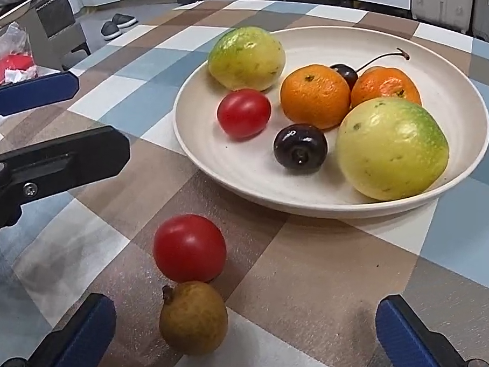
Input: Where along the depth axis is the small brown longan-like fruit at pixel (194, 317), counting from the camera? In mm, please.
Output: 110mm
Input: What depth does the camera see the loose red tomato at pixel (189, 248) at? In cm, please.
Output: 13.0cm
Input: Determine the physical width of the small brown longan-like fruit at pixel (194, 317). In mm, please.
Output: 26mm
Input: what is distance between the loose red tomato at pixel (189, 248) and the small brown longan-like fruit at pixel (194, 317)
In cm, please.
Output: 3.0cm
